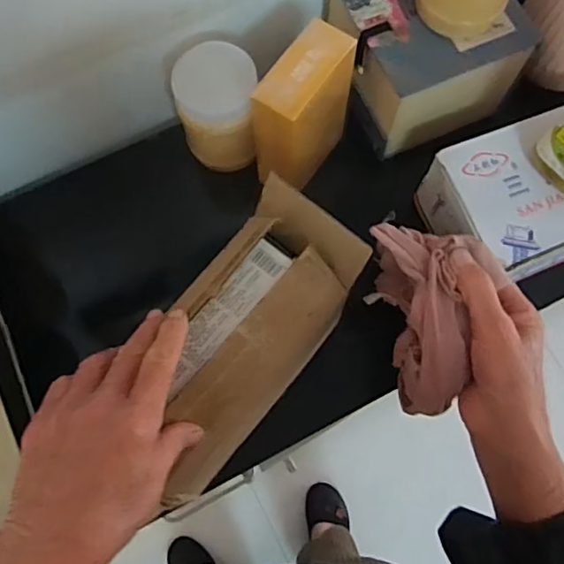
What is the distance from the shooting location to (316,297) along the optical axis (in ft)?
1.327

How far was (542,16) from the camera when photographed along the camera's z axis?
512 millimetres

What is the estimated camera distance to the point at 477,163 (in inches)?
18.12

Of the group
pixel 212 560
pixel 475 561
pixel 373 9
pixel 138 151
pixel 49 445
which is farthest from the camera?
pixel 212 560

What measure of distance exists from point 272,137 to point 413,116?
0.136 metres

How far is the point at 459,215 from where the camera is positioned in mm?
453

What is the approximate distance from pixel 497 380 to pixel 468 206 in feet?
0.493

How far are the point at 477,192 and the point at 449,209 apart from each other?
0.087 ft

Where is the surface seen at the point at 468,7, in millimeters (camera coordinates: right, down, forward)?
(148, -219, 446)

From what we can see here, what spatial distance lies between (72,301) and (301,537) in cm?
79.4

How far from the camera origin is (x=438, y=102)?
0.479 metres

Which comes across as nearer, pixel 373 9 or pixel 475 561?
pixel 475 561

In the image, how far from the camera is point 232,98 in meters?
0.461

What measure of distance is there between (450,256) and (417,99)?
0.519 ft

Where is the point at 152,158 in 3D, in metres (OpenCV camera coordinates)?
(-0.144, -0.137, 0.621)

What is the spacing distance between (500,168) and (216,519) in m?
1.050

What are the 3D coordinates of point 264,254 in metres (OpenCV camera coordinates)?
(-0.012, -0.020, 0.394)

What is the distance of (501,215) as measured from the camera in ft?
1.468

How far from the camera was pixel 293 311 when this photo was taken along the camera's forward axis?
39.7 cm

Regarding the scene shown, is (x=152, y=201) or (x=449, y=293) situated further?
(x=152, y=201)

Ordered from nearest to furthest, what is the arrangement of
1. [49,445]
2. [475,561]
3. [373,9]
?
1. [49,445]
2. [475,561]
3. [373,9]

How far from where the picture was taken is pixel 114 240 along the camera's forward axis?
66.5 cm

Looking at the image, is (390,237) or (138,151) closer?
(390,237)
